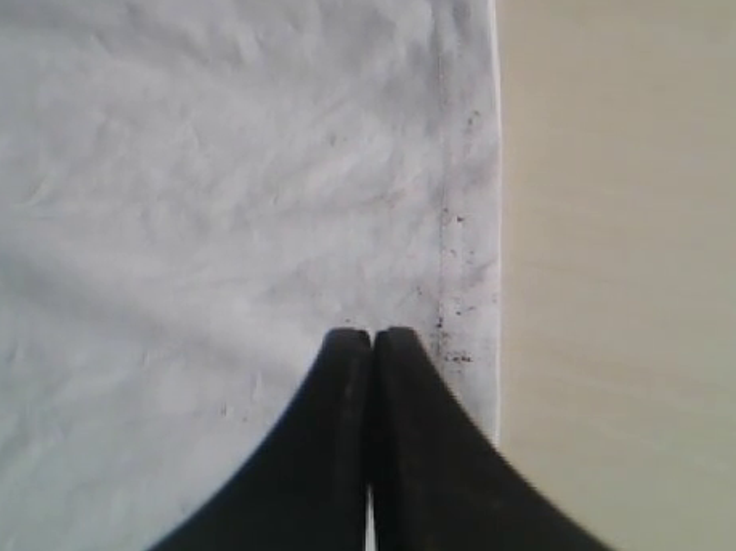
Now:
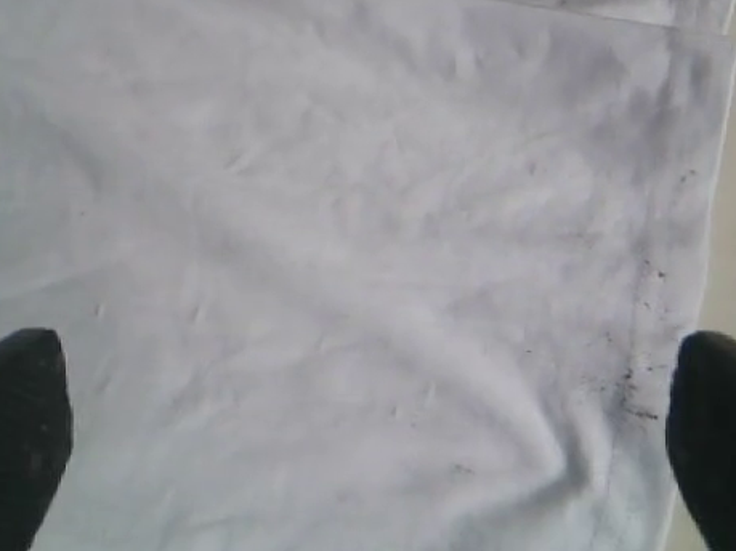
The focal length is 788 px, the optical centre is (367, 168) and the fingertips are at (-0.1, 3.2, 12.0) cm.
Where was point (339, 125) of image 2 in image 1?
[136, 134]
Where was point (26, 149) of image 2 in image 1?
out of view
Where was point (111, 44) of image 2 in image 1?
out of view
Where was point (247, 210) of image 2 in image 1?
[52, 240]
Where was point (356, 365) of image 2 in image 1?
[181, 373]
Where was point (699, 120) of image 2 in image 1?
[471, 61]
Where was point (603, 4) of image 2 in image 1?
out of view
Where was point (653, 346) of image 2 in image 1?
[461, 290]
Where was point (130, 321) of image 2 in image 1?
out of view
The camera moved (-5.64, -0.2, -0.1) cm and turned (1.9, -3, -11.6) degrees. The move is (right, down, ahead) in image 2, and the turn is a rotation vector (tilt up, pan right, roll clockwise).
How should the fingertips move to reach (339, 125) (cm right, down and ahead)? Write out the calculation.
Same point in image 1: (136, 134)
Lens distortion: small
With the camera's turn undone = (136, 134) rotated by (-1.9, 3, 11.6) degrees = (189, 119)
Disparity in x = 189 - 339 = -150 px
Pixels from centre = 189 - 367 = -178 px
Depth = (focal length · move right - pixels from centre · move ahead) / disparity = (788 · (-5.64) - (-178) · (-0.1)) / (-150) = (-4444.32 - 17.8) / (-150) = -4462.12 / (-150) = 29.7 cm
Right of the camera = (x - centre x) · depth / focal length = (339 - 367) · 29.7 / 788 = -1.1 cm
Down from the camera = (y - centre y) · depth / focal length = (125 - 168) · 29.7 / 788 = -1.6 cm
From the fingertips = (right, down, depth) - fingertips = (-1.1, -1.6, 29.7) - (-0.1, 3.2, 12.0) = (-1.0, -4.8, 17.7) cm
Between the fingers? no
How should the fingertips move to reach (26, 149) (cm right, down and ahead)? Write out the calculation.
Same point in image 1: out of view, so can't triangulate
Depth ≈ 30.1 cm
Right of the camera = (x - centre x) · depth / focal length = (26 - 367) · 30.1 / 788 = -13.0 cm
Down from the camera = (y - centre y) · depth / focal length = (149 - 168) · 30.1 / 788 = -0.7 cm
From the fingertips = (right, down, depth) - fingertips = (-13.0, -0.7, 30.1) - (-0.1, 3.2, 12.0) = (-12.9, -3.9, 18.1) cm
Between the fingers? no
